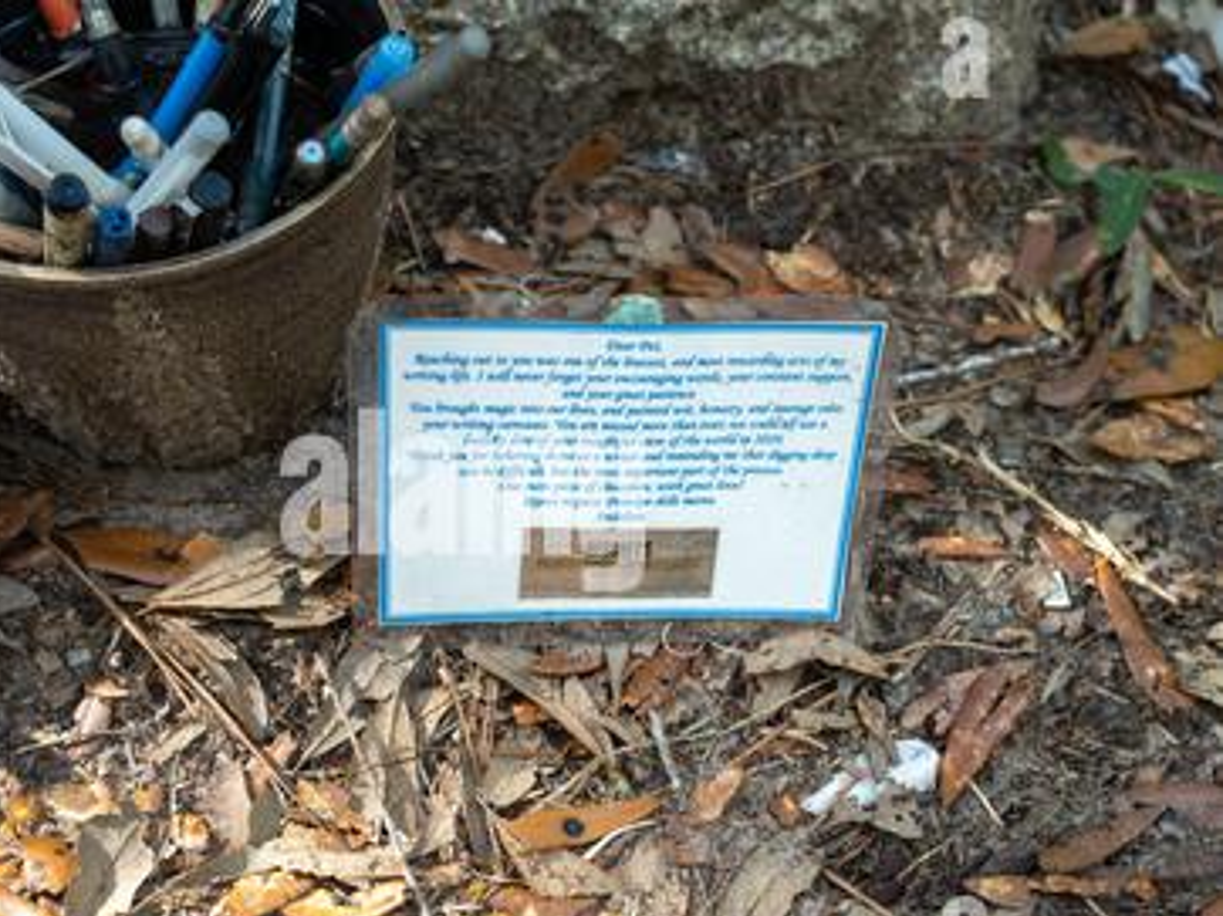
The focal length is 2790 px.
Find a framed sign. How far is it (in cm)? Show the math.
Location: (619, 468)
Edge pixels: (369, 488), (863, 454)
Span in pixels = √((863 − 369)² + (488 − 454)²) = 495 px
Actual span ≈ 15.5 cm
Depth = focal length × actual span ÷ span in pixels = 2790 × 15.5 ÷ 495 = 87.4 cm
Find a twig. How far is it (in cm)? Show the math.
Location: (1049, 512)
Edge pixels: (893, 410), (1177, 603)
Span in pixels = √((1177 − 893)² + (603 − 410)²) = 343 px
Actual span ≈ 11.5 cm
Depth = focal length × actual span ÷ span in pixels = 2790 × 11.5 ÷ 343 = 93.5 cm
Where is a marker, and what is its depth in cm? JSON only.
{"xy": [28, 140], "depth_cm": 84.1}
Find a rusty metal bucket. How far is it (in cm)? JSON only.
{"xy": [167, 329], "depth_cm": 85.4}
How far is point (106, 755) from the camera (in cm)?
88.4
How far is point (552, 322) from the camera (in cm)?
85.6
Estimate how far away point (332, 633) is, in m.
0.910
